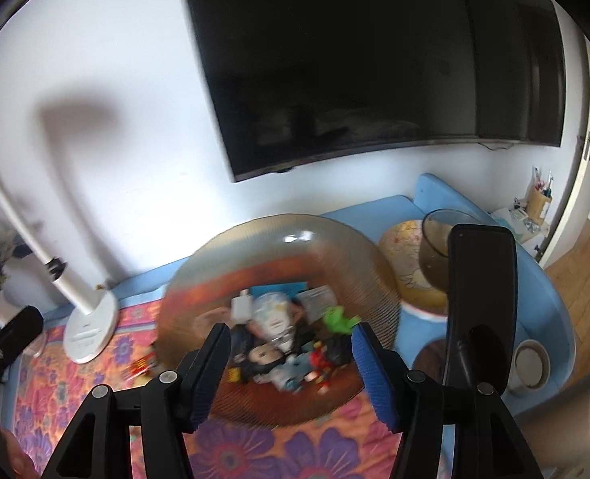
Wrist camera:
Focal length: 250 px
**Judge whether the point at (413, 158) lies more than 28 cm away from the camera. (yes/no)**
Yes.

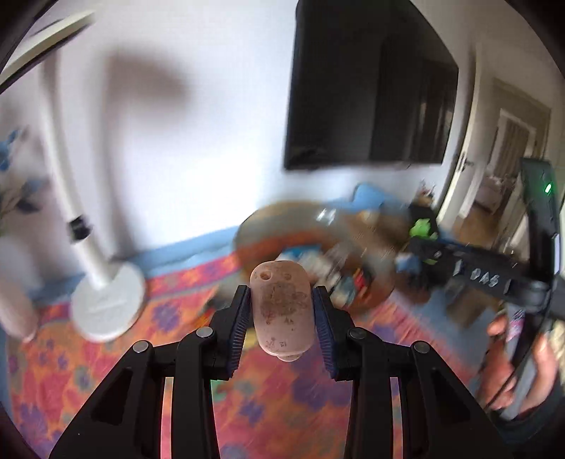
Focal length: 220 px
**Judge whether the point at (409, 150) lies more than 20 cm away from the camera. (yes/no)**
Yes.

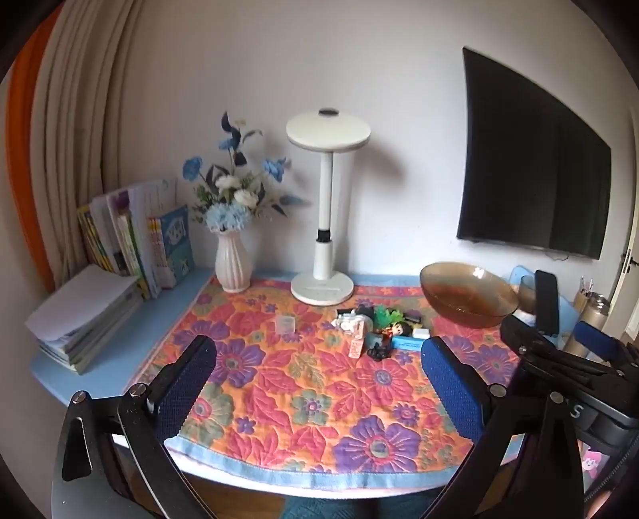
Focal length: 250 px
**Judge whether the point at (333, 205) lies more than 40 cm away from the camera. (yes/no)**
Yes.

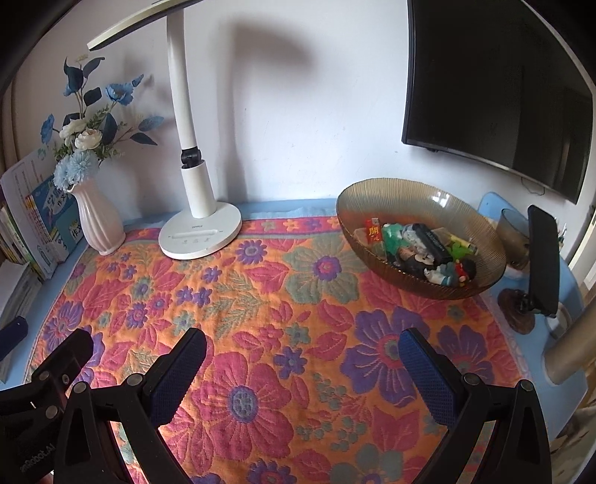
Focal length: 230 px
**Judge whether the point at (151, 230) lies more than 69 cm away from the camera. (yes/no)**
No.

